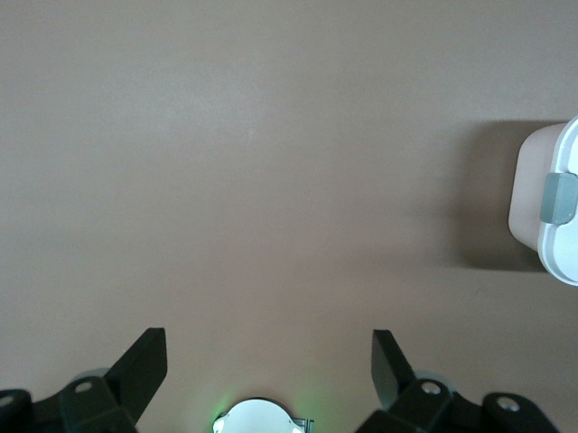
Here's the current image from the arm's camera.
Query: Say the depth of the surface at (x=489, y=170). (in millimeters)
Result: 560 millimeters
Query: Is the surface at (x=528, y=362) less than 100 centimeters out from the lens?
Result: yep
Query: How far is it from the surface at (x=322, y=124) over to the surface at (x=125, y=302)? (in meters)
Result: 0.498 meters
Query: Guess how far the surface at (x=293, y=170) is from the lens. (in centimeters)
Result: 59.0 centimeters
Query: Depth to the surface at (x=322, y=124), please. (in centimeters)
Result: 57.0 centimeters
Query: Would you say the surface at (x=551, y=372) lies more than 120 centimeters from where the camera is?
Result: nope
